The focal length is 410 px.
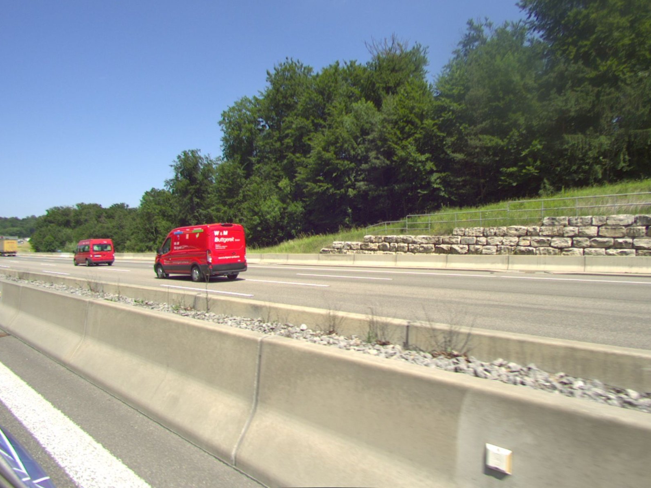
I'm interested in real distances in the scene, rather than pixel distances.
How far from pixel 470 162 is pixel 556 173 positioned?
6.68m

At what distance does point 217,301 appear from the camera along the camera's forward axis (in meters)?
11.3

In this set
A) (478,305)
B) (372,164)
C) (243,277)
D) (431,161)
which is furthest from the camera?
(372,164)

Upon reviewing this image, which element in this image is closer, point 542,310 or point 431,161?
point 542,310

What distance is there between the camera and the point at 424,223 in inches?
1178

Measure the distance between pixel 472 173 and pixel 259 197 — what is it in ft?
94.9

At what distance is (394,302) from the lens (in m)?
10.6

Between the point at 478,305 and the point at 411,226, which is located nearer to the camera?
the point at 478,305

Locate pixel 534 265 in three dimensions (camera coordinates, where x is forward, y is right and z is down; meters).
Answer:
(20.64, 10.67, 1.08)

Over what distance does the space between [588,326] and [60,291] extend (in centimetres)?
1030

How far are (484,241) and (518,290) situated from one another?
45.7 feet

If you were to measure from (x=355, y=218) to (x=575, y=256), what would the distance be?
26.0m

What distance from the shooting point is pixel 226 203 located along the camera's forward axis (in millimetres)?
64948

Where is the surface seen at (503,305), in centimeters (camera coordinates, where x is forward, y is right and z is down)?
(977, 430, 145)

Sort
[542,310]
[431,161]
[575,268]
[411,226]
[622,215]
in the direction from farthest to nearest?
[431,161] → [411,226] → [622,215] → [575,268] → [542,310]

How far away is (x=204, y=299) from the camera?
11.8 metres

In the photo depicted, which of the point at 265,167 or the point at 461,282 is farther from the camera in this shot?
the point at 265,167

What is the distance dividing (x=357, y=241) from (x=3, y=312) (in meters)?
29.2

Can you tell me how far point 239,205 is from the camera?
2499 inches

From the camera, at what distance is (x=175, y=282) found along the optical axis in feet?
59.7

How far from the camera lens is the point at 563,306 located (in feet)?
31.0

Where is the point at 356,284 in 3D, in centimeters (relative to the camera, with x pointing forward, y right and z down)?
(1558, 120, 153)

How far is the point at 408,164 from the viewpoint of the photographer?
34801 millimetres
